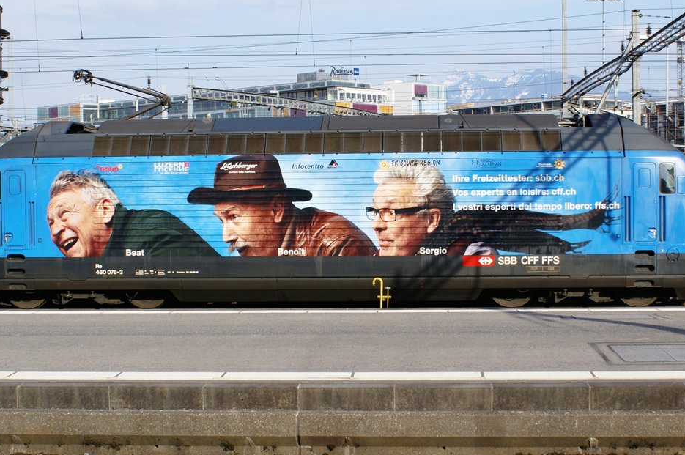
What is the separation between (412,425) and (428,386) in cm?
50

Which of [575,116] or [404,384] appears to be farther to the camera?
[575,116]

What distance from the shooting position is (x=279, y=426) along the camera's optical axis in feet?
29.9

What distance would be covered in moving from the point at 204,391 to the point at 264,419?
2.70 ft

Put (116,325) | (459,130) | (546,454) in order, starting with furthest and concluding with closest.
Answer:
(459,130) > (116,325) > (546,454)

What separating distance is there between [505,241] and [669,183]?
3.31 m

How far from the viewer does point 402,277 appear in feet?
53.4

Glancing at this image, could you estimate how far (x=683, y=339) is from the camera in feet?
39.5

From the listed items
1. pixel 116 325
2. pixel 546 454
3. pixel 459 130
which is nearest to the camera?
pixel 546 454

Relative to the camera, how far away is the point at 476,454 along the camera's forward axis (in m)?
9.22

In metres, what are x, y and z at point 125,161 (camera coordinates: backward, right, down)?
(-16.66, -4.40, -1.34)

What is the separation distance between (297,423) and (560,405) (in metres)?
2.94

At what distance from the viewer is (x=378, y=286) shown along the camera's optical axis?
16313 millimetres

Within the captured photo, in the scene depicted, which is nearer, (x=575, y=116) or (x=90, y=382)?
(x=90, y=382)

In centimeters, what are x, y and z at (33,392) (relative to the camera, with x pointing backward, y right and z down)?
(-955, -361, 192)

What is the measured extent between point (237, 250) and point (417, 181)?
384 cm

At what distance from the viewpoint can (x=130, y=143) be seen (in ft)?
54.8

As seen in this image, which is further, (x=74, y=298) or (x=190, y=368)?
(x=74, y=298)

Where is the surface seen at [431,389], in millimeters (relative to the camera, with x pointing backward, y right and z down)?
(-9265, 1007, 1825)

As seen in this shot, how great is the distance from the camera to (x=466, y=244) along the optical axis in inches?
637

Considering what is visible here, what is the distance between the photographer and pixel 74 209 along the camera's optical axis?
660 inches

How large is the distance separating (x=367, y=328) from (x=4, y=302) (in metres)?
8.64

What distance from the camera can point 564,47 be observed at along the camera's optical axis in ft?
143
